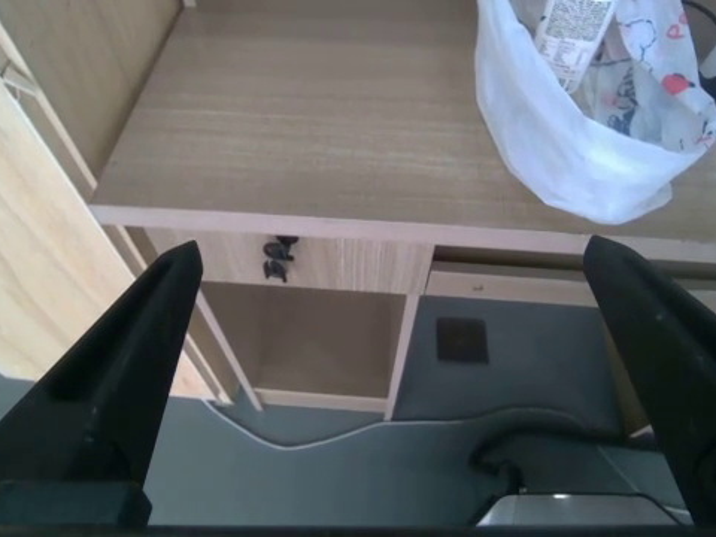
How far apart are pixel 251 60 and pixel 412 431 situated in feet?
2.540

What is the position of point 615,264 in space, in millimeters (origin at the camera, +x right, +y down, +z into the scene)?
(59, -1, 117)

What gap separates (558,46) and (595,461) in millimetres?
847

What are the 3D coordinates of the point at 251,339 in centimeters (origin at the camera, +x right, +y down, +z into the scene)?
(-19.3, 12.8, 88.4)

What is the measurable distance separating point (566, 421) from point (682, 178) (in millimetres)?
721

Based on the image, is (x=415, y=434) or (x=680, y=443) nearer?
(x=680, y=443)

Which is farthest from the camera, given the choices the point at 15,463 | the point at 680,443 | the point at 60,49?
the point at 60,49

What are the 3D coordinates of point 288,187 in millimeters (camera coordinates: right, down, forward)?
(-63, -72, 445)

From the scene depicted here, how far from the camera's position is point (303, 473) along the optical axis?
0.974 metres

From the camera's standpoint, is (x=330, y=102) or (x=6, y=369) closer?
(x=330, y=102)

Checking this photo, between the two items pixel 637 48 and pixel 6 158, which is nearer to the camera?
pixel 6 158

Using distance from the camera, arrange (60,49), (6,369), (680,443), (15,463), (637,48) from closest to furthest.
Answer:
1. (15,463)
2. (680,443)
3. (60,49)
4. (637,48)
5. (6,369)

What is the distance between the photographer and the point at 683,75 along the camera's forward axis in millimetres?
475

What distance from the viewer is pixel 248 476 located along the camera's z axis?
3.176 ft

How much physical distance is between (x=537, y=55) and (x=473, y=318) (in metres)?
0.844

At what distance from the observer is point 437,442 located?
1.014 m

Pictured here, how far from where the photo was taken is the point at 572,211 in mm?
408

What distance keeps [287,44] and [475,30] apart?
220 mm

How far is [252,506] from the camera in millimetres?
938

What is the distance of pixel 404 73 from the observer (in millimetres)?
542

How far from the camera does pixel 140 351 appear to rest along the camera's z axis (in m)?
0.092

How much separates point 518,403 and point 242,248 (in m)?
0.794

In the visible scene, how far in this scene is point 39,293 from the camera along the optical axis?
64.5 centimetres
